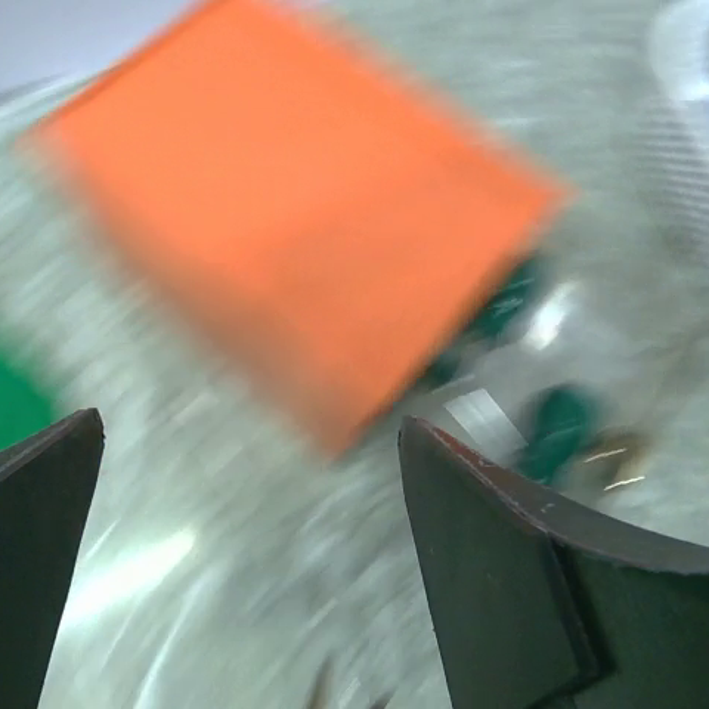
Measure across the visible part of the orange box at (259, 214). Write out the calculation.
Physical size ≈ 18.8 cm
Edges: (177, 306), (388, 73)
Apparent size = √((388 - 177)² + (306 - 73)²) = 314 px
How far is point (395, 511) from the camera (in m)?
0.388
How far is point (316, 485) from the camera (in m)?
0.392
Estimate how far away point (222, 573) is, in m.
0.372
